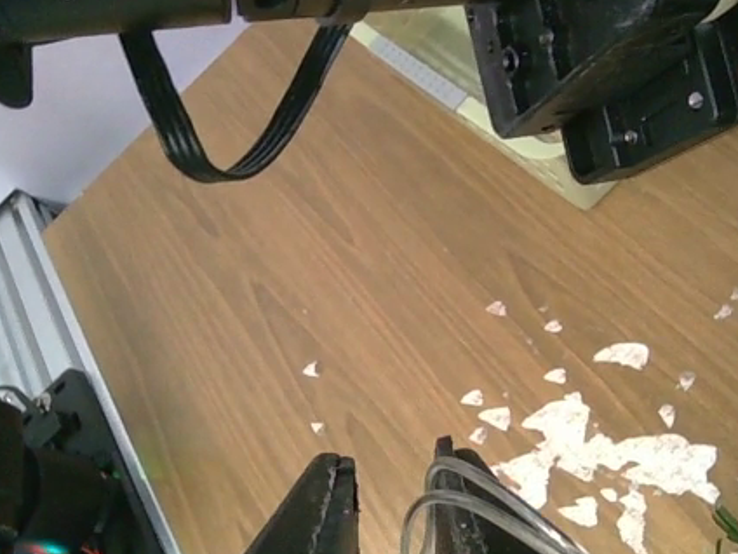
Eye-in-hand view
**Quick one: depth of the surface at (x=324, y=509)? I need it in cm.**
7.8 cm.

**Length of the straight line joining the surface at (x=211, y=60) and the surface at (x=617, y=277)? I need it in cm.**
40.0 cm.

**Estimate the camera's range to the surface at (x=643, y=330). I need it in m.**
0.345 m.

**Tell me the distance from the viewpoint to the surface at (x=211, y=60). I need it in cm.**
58.9 cm.

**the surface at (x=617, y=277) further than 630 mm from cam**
No.

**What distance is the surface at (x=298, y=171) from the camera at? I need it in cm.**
49.2 cm.

